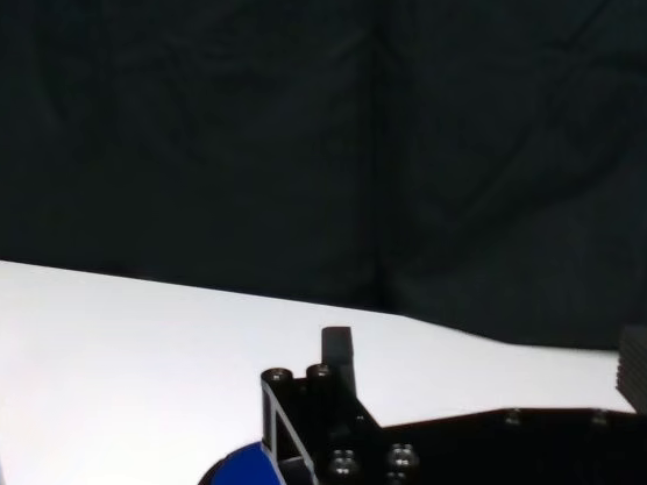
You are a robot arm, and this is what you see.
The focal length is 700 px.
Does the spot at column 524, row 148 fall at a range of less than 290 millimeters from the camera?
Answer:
No
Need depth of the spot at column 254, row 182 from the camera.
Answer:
Roughly 496 millimeters
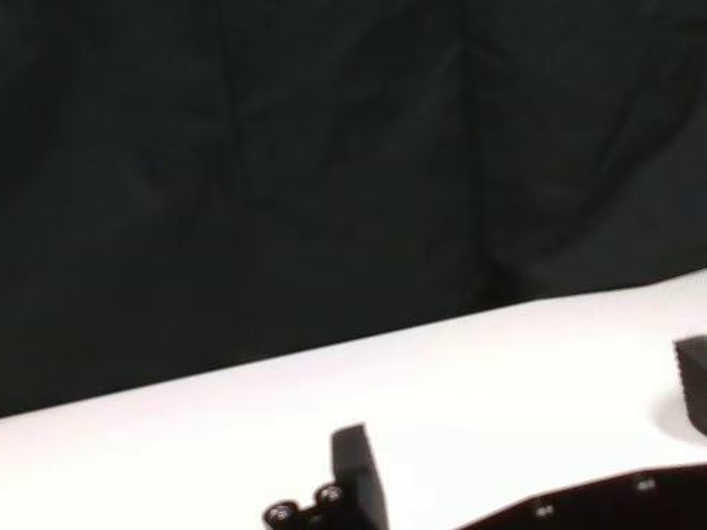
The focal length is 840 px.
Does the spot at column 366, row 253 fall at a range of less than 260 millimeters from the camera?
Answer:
No
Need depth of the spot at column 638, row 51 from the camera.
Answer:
Roughly 581 millimeters
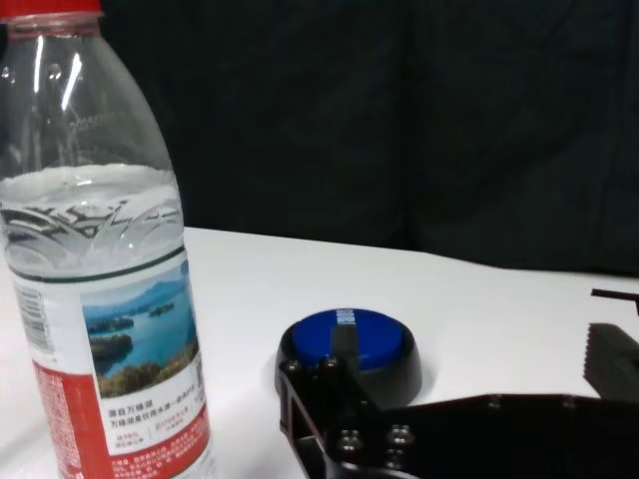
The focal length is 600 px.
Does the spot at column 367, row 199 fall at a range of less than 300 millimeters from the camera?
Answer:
No
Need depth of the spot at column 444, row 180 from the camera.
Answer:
Roughly 543 millimeters
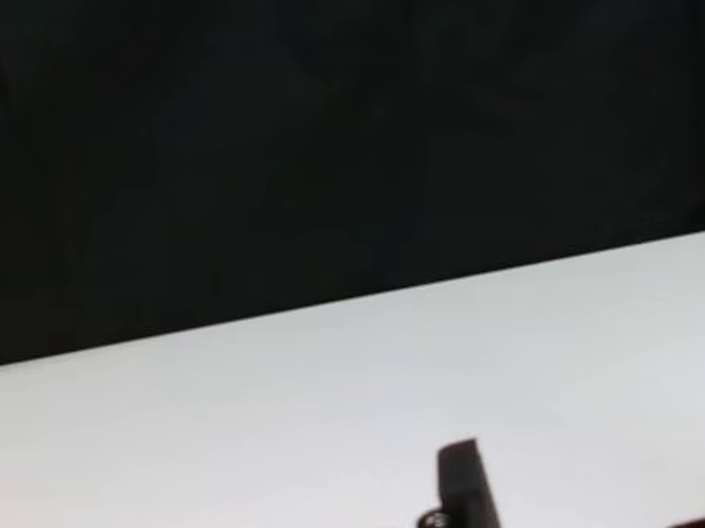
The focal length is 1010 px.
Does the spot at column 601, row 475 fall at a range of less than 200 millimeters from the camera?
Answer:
No
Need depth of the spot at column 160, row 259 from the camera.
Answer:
Roughly 568 millimeters
